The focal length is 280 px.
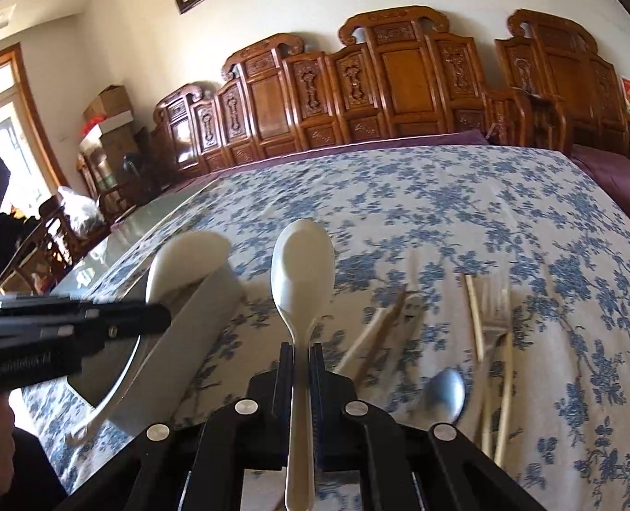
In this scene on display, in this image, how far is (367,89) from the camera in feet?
3.709

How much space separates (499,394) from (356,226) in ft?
0.866

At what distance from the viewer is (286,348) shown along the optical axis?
4.48 inches

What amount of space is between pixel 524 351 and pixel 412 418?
10.1 centimetres

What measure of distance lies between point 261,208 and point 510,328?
17.31 inches

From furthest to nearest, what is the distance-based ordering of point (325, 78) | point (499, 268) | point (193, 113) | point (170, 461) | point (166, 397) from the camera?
point (193, 113) → point (325, 78) → point (499, 268) → point (166, 397) → point (170, 461)

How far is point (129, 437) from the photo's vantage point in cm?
17.3

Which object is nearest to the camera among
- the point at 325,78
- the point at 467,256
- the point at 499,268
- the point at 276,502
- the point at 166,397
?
the point at 276,502

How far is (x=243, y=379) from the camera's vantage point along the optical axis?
0.210m

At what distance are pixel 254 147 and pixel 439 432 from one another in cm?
160.9

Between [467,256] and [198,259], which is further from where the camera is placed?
[467,256]

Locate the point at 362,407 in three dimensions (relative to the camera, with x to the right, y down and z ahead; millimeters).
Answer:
(15, 46, 76)

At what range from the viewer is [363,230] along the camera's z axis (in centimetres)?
35.1

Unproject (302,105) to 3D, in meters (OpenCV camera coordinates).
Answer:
(-0.056, -0.756, 1.284)

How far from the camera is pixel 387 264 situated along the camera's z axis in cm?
28.4

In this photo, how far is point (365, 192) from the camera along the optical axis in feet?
1.473

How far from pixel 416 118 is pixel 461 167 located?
811mm

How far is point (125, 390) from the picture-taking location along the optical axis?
0.157 metres

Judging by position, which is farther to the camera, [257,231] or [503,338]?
[257,231]

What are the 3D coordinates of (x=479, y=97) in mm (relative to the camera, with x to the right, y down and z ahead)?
(711, -700, 930)

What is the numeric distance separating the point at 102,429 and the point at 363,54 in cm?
148.1

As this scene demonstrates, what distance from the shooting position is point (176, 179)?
5.925 ft

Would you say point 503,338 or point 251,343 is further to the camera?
point 251,343
